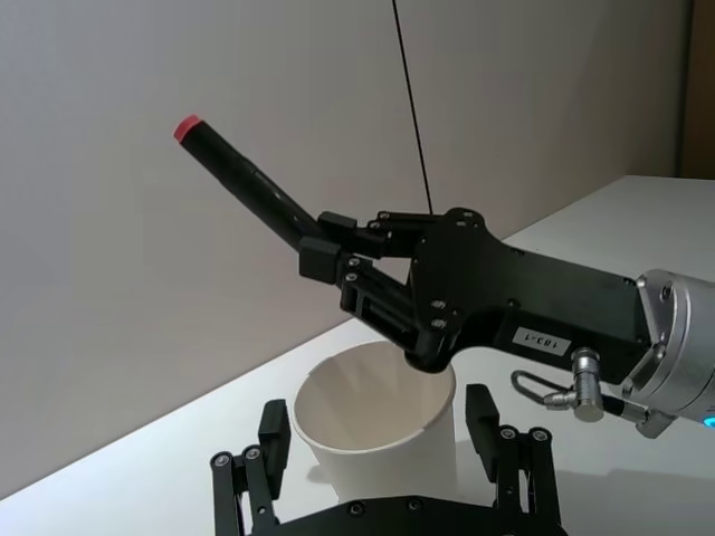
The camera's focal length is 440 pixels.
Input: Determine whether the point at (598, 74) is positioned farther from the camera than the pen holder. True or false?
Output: true
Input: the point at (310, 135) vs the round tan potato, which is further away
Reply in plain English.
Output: The camera can't see the round tan potato from here.
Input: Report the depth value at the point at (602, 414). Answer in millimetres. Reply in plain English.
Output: Judging by eye, the point at (602, 414) is 152 mm from the camera.
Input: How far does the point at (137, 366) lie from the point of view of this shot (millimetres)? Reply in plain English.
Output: In camera coordinates, the point at (137, 366) has a depth of 422 mm.
